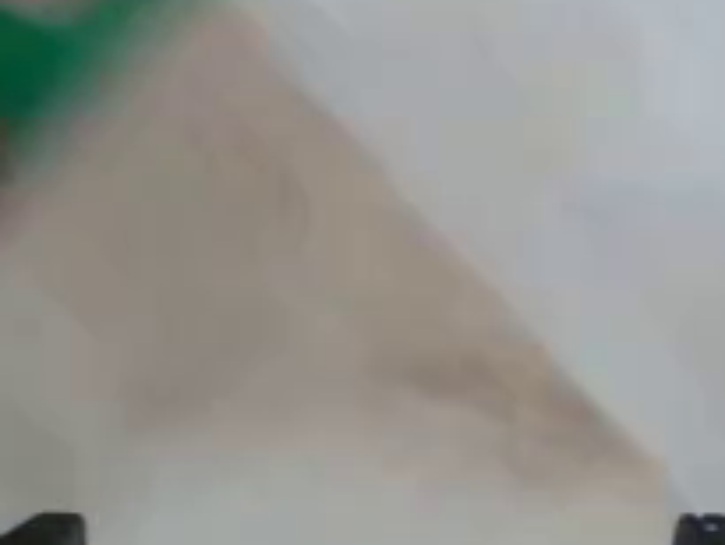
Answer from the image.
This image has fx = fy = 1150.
How far from the camera would you say the point at [132, 479] is?
10.9 centimetres.
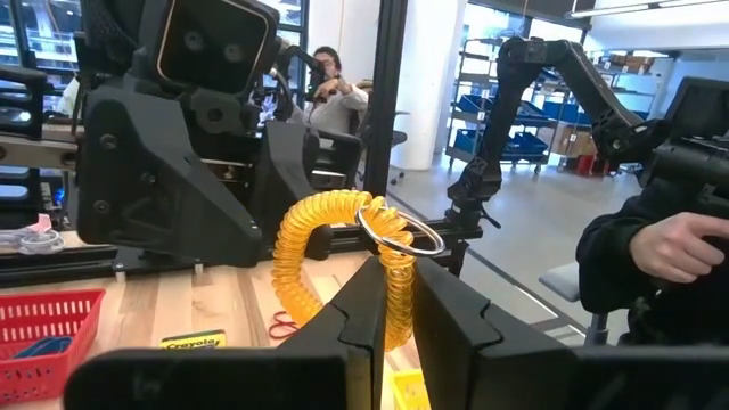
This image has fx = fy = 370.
How far from the camera would you say the point at [658, 101] is?
471.7 centimetres.
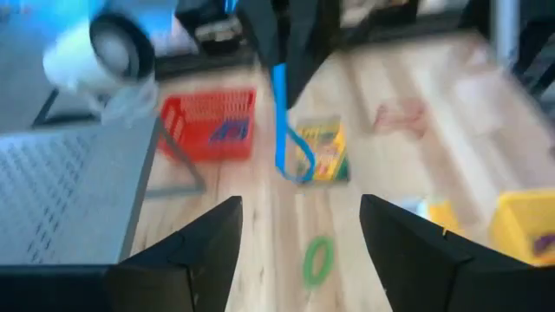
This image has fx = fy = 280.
How far from the camera would you say the point at [114, 160] is?
26.3 centimetres.
